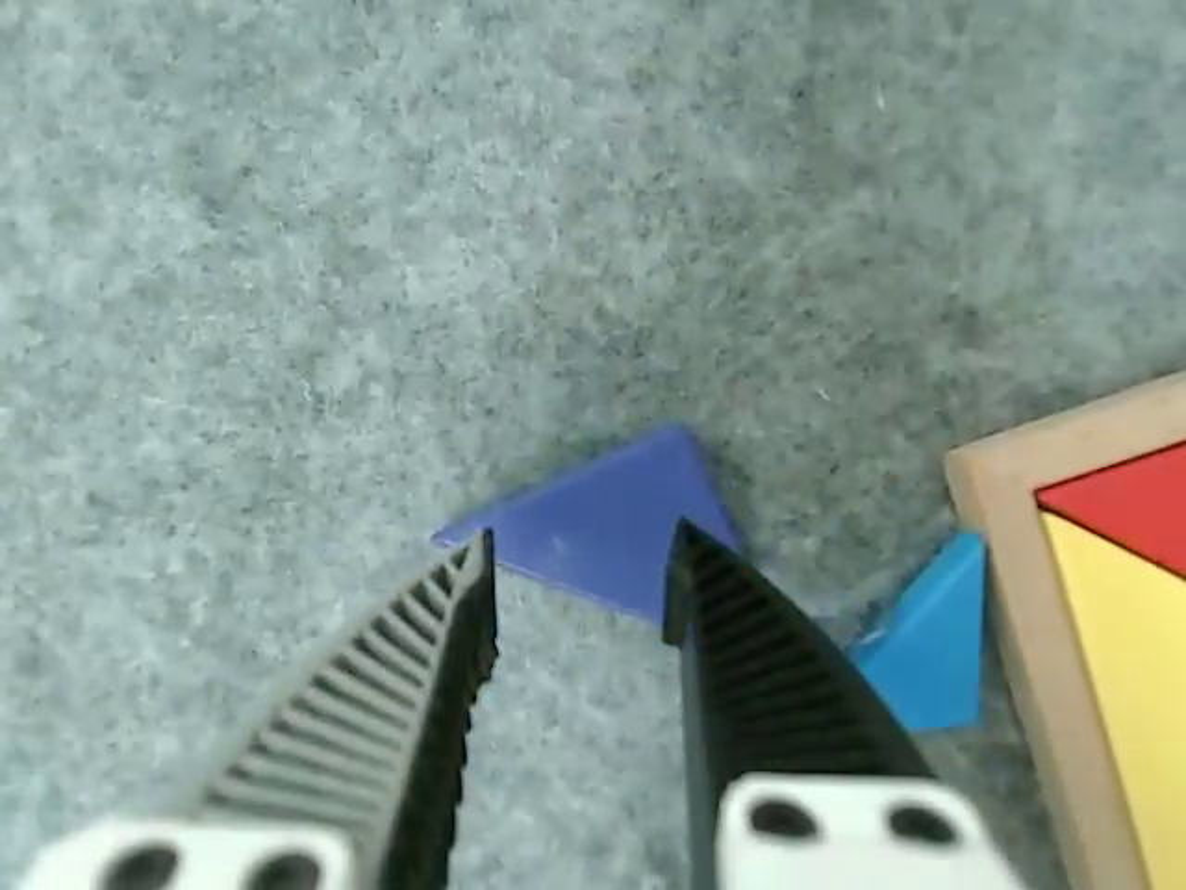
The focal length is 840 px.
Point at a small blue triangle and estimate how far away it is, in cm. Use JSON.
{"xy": [590, 533], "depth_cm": 14.1}
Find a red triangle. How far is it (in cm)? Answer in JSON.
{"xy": [1131, 501], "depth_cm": 13.6}
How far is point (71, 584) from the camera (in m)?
0.147
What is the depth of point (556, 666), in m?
0.148
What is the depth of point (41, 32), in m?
0.139
